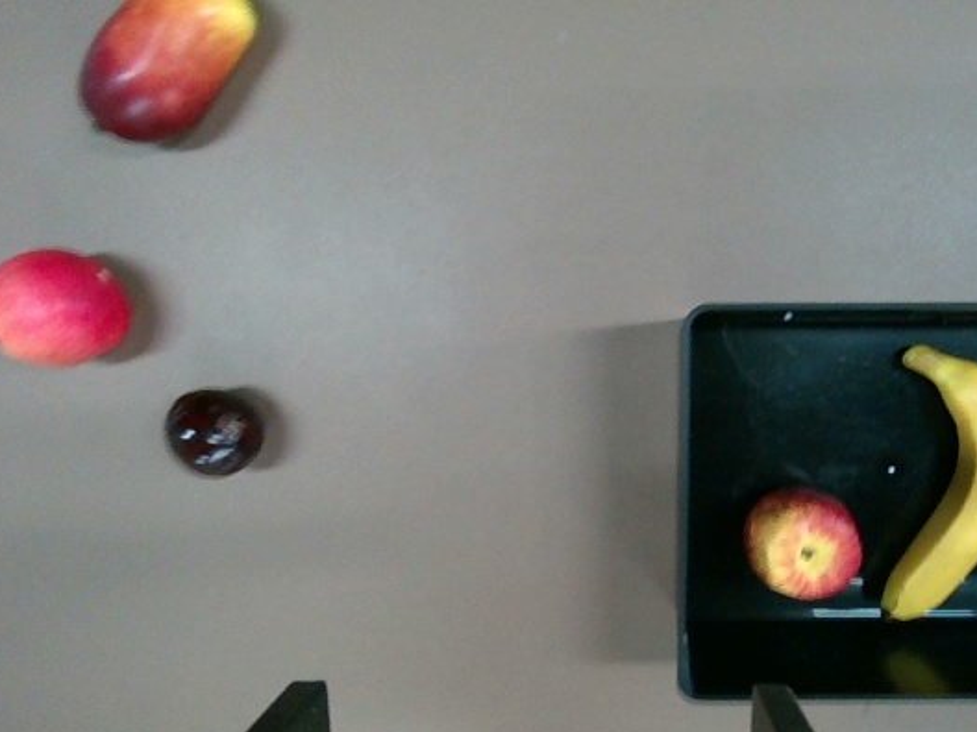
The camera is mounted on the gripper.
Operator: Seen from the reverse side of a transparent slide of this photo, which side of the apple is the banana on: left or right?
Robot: left
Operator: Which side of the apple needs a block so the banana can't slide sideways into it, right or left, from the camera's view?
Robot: right
